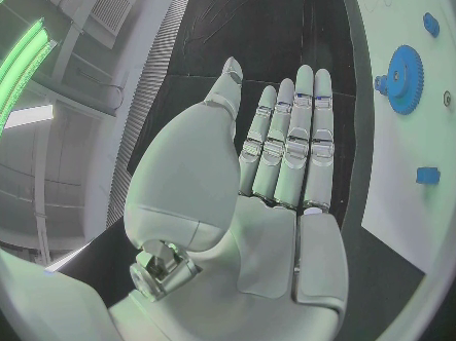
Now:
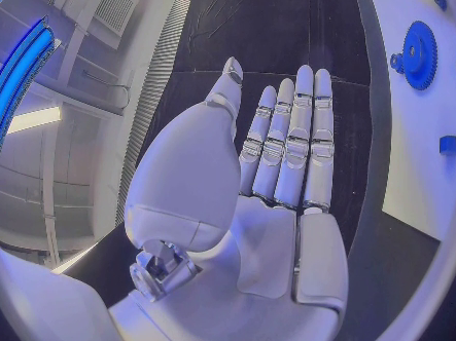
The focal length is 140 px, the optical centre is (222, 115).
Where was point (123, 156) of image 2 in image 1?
[114, 157]
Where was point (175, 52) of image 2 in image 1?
[170, 56]
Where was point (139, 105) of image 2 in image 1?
[132, 106]
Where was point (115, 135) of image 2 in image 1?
[108, 135]
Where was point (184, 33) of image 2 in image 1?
[179, 37]
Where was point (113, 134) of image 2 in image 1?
[106, 134]
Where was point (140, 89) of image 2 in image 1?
[134, 91]
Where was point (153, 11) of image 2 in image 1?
[150, 13]
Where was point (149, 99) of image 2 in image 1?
[143, 101]
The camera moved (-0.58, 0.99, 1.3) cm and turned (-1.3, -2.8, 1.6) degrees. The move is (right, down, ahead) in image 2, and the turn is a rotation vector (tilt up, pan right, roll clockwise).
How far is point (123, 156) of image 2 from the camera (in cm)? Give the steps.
Match in image 1: (114, 157)
Lens distortion: too large to triangulate
Depth by eye ≈ 131.6 cm
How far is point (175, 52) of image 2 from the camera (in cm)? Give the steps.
Match in image 1: (170, 56)
Lens distortion: too large to triangulate
Depth by eye ≈ 117.2 cm
